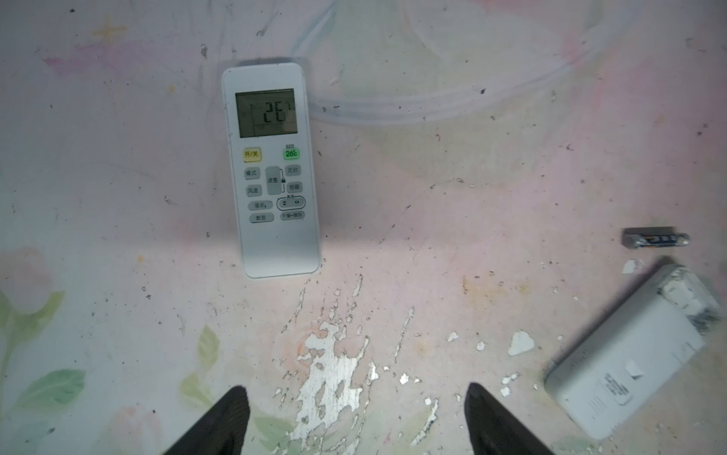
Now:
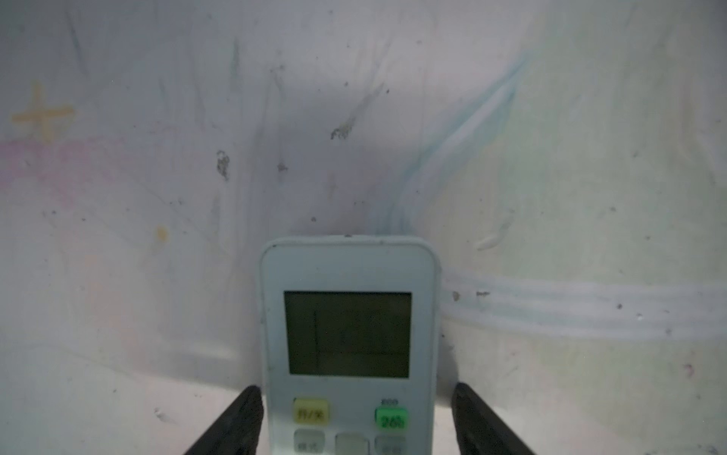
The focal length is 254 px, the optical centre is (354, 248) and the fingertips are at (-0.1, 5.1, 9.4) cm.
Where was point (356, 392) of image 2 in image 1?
[273, 142]
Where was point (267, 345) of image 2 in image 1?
[228, 121]
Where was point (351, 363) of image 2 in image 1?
[270, 129]
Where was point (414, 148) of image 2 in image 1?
[295, 38]
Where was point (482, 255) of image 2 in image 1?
[333, 87]
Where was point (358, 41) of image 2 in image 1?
out of view
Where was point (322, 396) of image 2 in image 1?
[257, 146]
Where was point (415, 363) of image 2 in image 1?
[299, 124]
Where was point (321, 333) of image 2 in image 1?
[254, 115]
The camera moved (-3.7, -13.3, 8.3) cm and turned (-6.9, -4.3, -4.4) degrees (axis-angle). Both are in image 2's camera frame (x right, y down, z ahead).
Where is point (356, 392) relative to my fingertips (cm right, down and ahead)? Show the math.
Same point in image 1: (273, 142)
Lens distortion: small, but non-square pixels can throw off triangulation
Depth by eye ≈ 8.4 cm
Right of the camera ≈ 0.1 cm
Down from the camera ≈ 4.4 cm
From the fingertips = (right, down, depth) - fingertips = (0.1, 4.4, 8.4) - (-0.1, 5.1, 9.4) = (0.2, -0.7, -1.0) cm
If I closed now, would that point be between the fingertips? maybe
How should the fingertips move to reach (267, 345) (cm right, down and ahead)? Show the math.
Same point in image 1: (228, 121)
Lens distortion: small, but non-square pixels can throw off triangulation
Depth by eye ≈ 8.4 cm
Right of the camera ≈ -2.8 cm
Down from the camera ≈ 3.0 cm
From the fingertips = (right, down, depth) - fingertips = (-2.8, 3.0, 8.4) - (-0.1, 5.1, 9.4) = (-2.7, -2.1, -1.0) cm
If I closed now, would that point be between the fingertips? no
